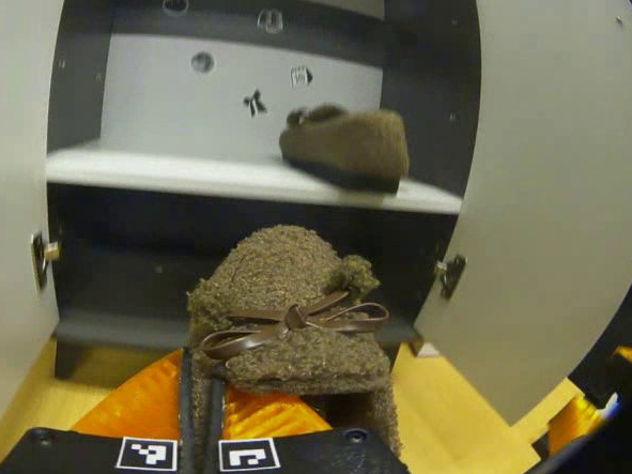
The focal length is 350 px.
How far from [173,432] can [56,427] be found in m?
0.368

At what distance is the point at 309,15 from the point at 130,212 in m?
0.503

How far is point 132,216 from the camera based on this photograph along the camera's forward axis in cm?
51.3

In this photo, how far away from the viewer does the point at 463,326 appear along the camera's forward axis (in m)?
0.383

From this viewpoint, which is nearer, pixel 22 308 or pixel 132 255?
pixel 22 308

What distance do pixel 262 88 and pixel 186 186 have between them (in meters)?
0.336

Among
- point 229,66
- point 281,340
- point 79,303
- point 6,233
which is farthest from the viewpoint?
point 229,66

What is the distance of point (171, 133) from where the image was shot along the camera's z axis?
19.93 inches

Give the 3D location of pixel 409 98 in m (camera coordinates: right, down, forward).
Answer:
(0.163, -0.238, 0.500)

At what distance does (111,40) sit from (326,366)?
57.6cm

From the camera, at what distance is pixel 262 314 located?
0.421 feet

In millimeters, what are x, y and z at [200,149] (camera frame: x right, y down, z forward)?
(-192, -170, 540)

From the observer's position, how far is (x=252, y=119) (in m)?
0.546

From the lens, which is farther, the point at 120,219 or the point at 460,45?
the point at 120,219

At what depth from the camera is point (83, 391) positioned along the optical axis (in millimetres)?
336

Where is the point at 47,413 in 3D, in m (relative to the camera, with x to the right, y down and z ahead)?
(-0.297, 0.269, 0.274)

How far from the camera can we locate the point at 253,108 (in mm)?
536

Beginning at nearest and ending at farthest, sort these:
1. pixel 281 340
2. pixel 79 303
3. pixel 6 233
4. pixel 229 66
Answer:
pixel 281 340 → pixel 6 233 → pixel 79 303 → pixel 229 66

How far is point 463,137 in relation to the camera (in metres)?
0.399

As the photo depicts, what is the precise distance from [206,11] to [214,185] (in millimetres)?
385

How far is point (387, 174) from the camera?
31.2cm

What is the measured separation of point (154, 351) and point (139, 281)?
0.151 metres
